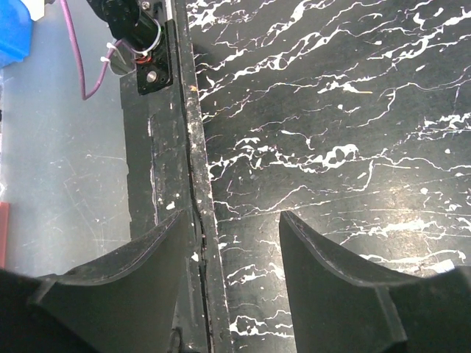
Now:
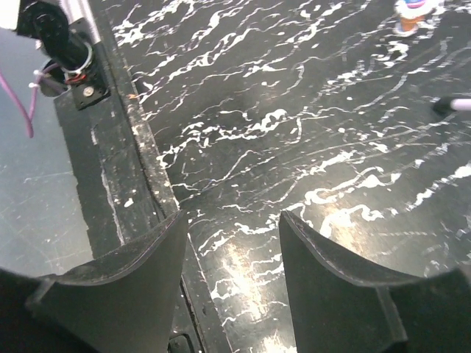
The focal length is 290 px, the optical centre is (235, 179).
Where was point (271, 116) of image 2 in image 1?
[338, 150]
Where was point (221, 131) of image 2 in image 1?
[278, 154]
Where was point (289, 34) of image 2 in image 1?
[389, 46]
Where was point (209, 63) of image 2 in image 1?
[281, 67]
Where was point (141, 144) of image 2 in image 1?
[193, 145]
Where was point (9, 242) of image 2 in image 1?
[68, 211]
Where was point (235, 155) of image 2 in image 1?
[287, 187]
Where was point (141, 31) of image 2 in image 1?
[214, 13]
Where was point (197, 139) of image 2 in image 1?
[250, 157]
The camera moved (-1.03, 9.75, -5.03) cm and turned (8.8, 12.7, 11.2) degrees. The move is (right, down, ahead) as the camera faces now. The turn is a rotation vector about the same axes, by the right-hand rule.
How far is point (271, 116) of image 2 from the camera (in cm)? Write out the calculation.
Same point in image 1: (338, 150)
Lens distortion: small
Without the rotation = (338, 150) rotated by (-8.8, -12.7, -11.2) degrees = (267, 183)
Disparity in y = 183 - 116 = 67 px
Pixels from centre = 183 - 179 = 4 px
Depth = (focal length * move down - pixels from centre * move ahead) / disparity = (290 * 9.75 - 4 * (-5.03)) / 67 = (2827.5 - (-20.12)) / 67 = 2847.62 / 67 = 42.5 cm
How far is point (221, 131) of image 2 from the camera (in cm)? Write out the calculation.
Same point in image 1: (278, 154)
Lens distortion: small
Without the rotation = (278, 154) rotated by (-8.8, -12.7, -11.2) degrees = (212, 197)
Disparity in y = 197 - 131 = 66 px
Pixels from centre = 197 - 179 = 18 px
Depth = (focal length * move down - pixels from centre * move ahead) / disparity = (290 * 9.75 - 18 * (-5.03)) / 66 = (2827.5 - (-90.54)) / 66 = 2918.04 / 66 = 44.2 cm
